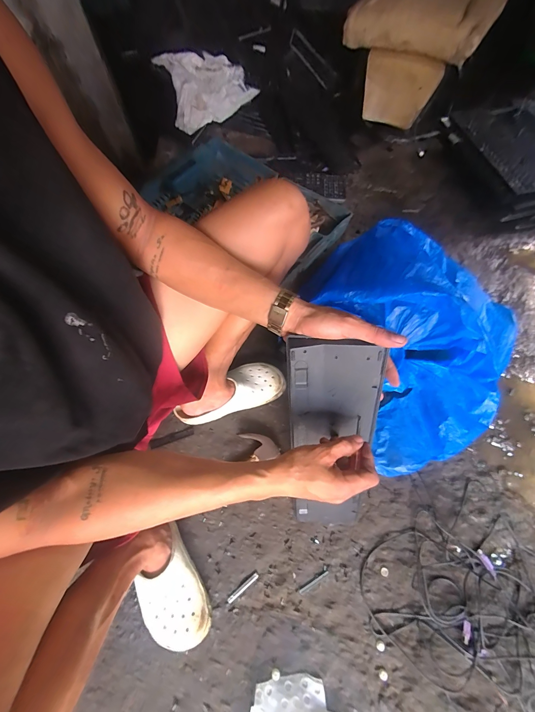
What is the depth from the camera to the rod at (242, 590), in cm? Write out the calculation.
Opposite edges: (226, 603), (258, 572)
Real size parallel to the image plane: about 8.5 cm
Size in pixels = sqrt((258 - 226)^2 + (603 - 572)^2) = 45 px
Focal length: about 290 px
Distance = focal length * real size / size in pixels = 290 * 8.5 / 45 = 54.8 cm
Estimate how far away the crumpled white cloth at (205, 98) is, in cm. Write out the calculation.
Opposite edges: (175, 121), (259, 89)
Real size parallel to the image plane: about 33.6 cm
Size in pixels = sqrt((259 - 175)^2 + (121 - 89)^2) = 90 px
Distance = focal length * real size / size in pixels = 290 * 33.6 / 90 = 108.3 cm
